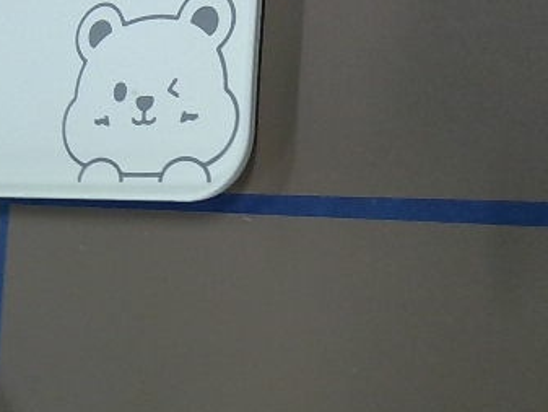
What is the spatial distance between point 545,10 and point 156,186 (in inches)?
7.79

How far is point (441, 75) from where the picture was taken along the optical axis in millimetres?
331

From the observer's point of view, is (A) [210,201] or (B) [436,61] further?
(A) [210,201]

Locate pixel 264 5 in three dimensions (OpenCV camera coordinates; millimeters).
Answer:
(-5, -99, 376)

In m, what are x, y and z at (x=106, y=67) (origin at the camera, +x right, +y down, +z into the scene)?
(-0.094, -0.077, 0.416)

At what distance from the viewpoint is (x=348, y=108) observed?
35.0cm

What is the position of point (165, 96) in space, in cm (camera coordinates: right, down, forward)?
(-5.8, -5.8, 39.6)

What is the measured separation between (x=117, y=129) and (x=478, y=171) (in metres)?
0.194

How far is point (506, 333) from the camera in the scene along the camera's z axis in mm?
309

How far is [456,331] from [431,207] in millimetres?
53

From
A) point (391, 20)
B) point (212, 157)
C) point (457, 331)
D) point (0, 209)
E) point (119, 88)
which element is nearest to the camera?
point (457, 331)

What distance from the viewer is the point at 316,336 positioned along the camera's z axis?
34.7 centimetres

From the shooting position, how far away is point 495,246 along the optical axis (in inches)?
12.37

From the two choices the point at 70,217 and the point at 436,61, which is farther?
the point at 70,217

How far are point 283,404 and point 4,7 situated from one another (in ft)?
0.974

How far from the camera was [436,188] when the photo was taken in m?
0.328

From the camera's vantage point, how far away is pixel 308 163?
357 mm

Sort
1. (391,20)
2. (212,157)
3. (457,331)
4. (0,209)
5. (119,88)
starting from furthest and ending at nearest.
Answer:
(0,209), (119,88), (212,157), (391,20), (457,331)

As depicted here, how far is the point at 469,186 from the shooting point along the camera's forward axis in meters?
0.322

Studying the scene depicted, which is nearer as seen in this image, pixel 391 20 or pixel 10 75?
pixel 391 20

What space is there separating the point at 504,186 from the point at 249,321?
13.2cm

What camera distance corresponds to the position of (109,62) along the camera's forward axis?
415 mm

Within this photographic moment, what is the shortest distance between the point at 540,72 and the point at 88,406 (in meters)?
0.280
